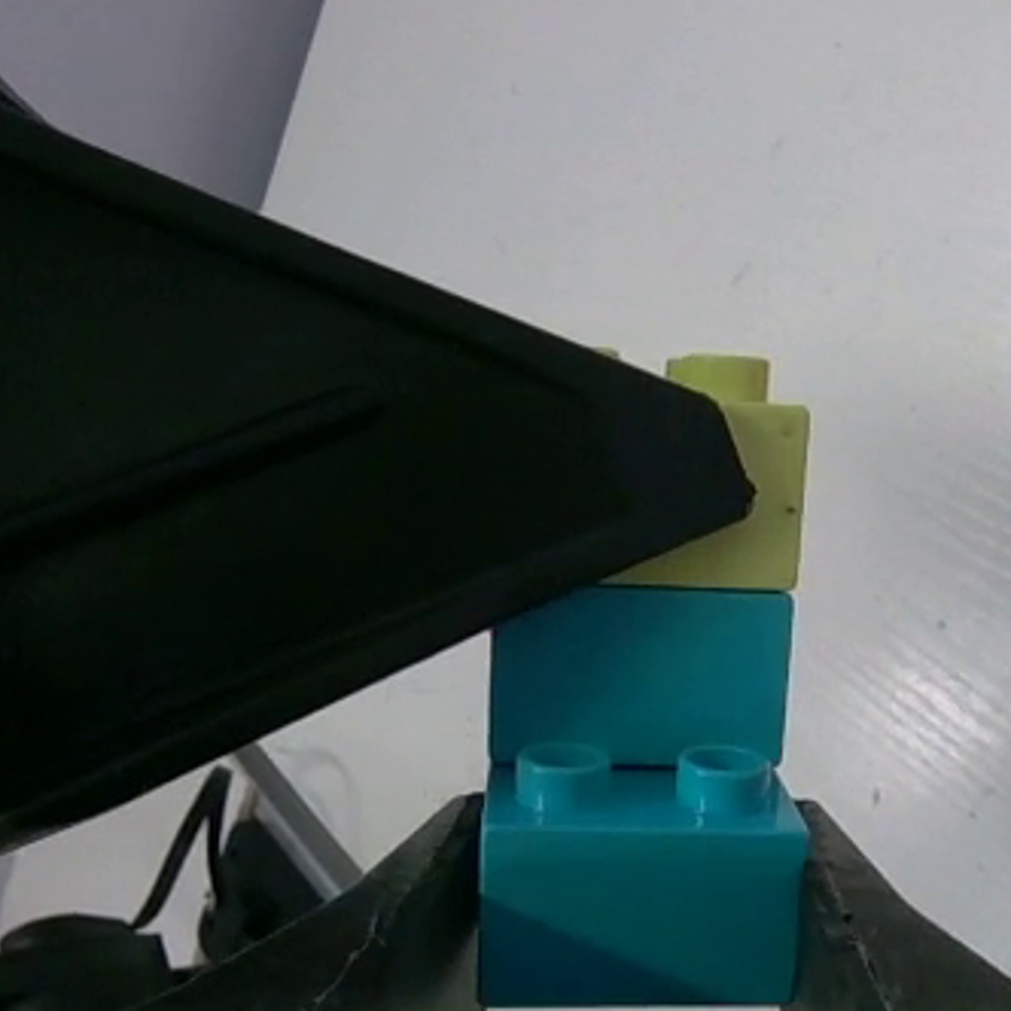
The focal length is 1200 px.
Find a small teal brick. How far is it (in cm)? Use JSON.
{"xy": [641, 884], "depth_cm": 12.0}
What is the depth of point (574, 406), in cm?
11.2
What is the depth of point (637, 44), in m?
0.399
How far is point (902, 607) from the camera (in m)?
0.327
